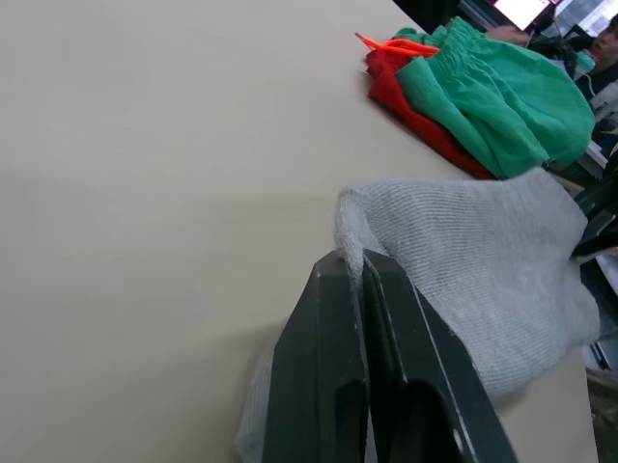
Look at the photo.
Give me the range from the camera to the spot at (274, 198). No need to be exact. It's roughly 19 cm from the lens.
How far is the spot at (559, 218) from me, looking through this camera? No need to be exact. 17 cm.
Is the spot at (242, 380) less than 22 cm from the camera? yep
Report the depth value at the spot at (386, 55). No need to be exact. Estimated at 37 cm.
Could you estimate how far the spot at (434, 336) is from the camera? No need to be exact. Estimated at 6 cm.
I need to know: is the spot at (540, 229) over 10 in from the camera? nope
